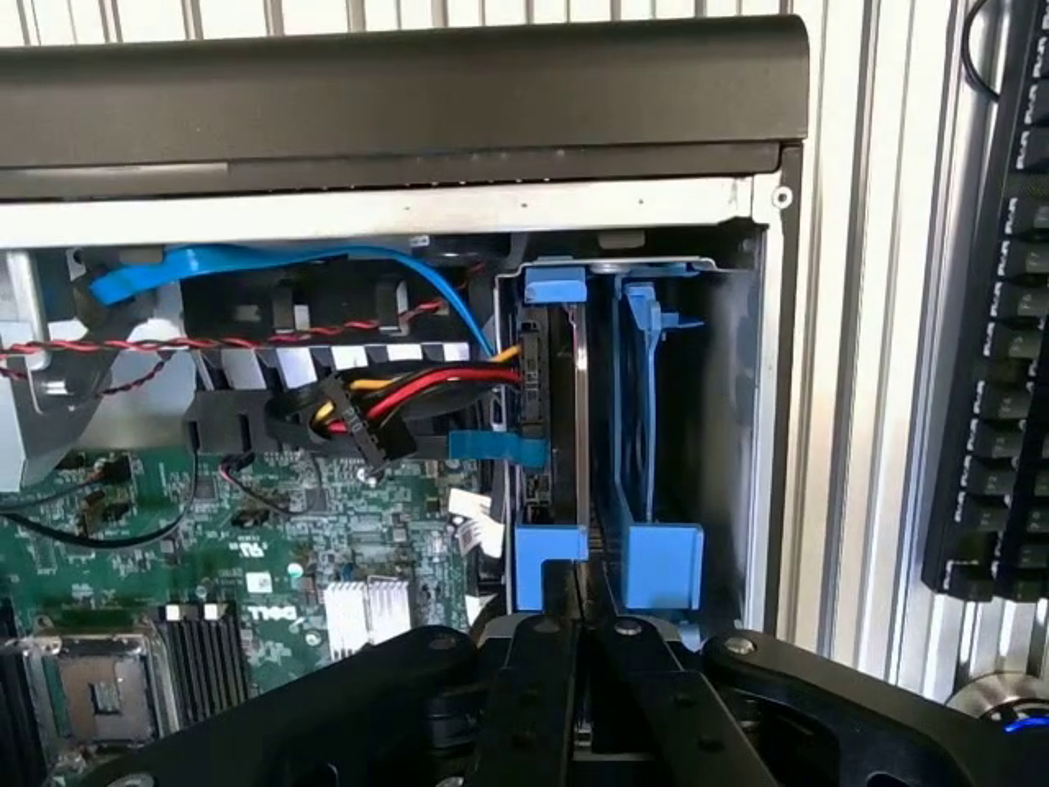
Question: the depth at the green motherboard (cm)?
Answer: 34.7

